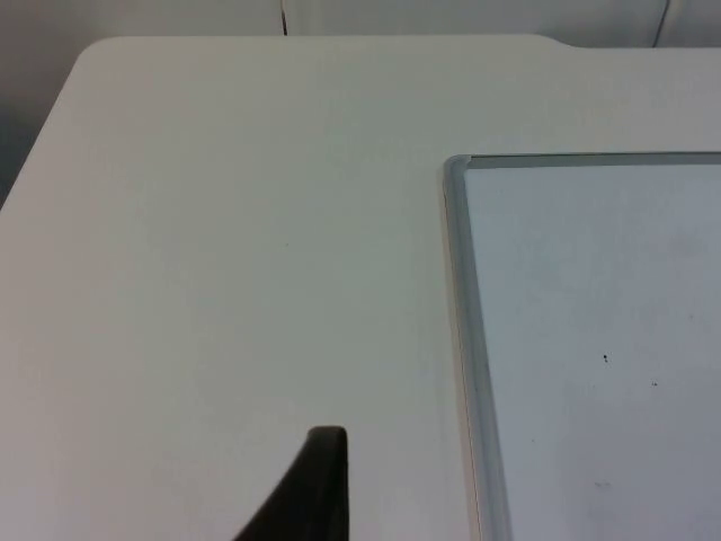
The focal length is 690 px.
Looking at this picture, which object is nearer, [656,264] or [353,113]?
[656,264]

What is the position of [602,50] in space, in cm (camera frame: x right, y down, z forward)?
(24.3, -23.9, 71.5)

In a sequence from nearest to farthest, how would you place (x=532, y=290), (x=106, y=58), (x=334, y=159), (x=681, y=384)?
1. (x=681, y=384)
2. (x=532, y=290)
3. (x=334, y=159)
4. (x=106, y=58)

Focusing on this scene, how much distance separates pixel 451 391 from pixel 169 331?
0.20 meters

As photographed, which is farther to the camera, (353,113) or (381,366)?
(353,113)

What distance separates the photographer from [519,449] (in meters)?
0.42

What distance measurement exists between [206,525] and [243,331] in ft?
0.45

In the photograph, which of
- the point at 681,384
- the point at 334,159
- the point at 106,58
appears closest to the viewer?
the point at 681,384

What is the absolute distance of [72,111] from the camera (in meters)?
0.65

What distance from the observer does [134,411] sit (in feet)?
1.43

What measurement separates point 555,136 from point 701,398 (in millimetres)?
274

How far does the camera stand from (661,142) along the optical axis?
61.3 centimetres

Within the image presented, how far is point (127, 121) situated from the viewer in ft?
2.10

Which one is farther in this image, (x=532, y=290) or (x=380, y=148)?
(x=380, y=148)

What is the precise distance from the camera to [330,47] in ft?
2.37

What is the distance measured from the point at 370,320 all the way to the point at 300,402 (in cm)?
8.0

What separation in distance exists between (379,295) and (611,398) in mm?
169

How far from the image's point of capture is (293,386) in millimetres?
449

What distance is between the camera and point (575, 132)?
62.4cm

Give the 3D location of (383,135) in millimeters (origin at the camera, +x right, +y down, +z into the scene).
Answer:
(17, -133, 624)

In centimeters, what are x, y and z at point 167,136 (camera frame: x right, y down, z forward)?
(-17.7, -13.1, 62.3)

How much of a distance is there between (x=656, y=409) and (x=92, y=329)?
37.5 centimetres

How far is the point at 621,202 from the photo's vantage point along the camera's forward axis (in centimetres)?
56.1
